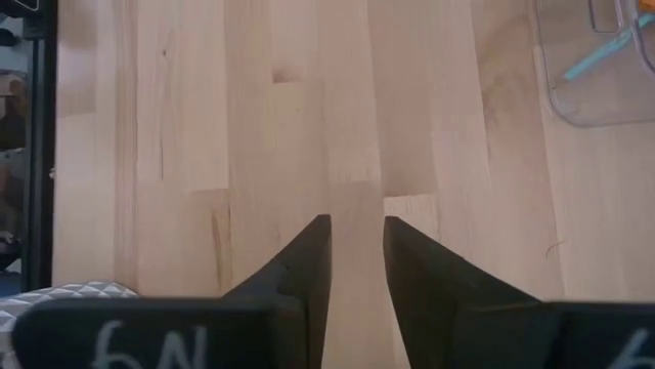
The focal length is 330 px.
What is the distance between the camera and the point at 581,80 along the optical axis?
0.922 feet

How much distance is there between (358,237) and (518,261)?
0.435ft

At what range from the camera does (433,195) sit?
11.22 inches

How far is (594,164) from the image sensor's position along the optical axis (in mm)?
273

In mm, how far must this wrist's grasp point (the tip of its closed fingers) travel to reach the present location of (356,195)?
184

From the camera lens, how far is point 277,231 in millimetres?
297

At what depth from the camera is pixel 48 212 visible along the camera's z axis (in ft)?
1.07

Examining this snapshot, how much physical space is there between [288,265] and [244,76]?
283 mm

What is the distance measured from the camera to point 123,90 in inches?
13.06

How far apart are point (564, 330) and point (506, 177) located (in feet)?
0.90

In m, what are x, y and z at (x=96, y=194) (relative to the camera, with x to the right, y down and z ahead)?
(-0.225, 0.009, 0.323)

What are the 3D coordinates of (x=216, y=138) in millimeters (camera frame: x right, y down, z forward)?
(-104, -44, 314)

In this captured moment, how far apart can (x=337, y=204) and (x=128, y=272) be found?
0.678 feet

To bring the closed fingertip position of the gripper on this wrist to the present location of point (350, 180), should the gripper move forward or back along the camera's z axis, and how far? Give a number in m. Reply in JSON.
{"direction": "forward", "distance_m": 0.185}

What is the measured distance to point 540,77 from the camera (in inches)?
11.23

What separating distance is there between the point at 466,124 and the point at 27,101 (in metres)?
0.43

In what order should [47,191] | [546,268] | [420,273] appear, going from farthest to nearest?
[47,191]
[546,268]
[420,273]

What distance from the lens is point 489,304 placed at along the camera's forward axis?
57 millimetres

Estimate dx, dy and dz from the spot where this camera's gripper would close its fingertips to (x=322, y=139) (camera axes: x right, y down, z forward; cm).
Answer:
(-1.3, -5.9, 19.3)

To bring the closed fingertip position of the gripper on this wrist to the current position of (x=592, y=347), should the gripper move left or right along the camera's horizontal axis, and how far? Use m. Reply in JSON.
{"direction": "right", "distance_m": 0.018}

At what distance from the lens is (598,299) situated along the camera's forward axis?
0.855 ft

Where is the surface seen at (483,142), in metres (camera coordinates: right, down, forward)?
(0.136, -0.036, 0.285)

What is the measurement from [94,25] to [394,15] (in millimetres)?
309

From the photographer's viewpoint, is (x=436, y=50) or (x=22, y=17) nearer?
(x=436, y=50)

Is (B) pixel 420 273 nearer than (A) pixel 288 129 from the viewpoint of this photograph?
Yes

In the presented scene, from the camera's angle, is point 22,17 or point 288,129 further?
point 22,17

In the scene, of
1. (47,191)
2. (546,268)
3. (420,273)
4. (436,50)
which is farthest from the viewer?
(47,191)
